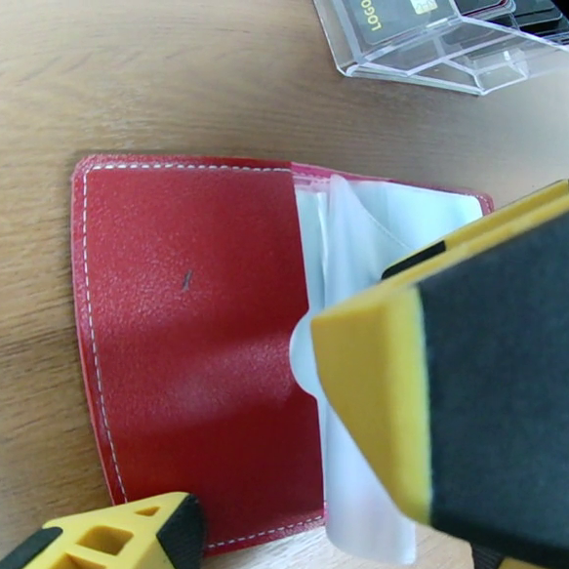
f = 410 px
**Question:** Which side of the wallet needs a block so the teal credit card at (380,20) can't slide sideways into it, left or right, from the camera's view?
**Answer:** right

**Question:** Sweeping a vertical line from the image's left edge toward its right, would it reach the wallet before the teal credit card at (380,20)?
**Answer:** yes

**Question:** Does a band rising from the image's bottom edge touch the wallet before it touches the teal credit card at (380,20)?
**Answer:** yes

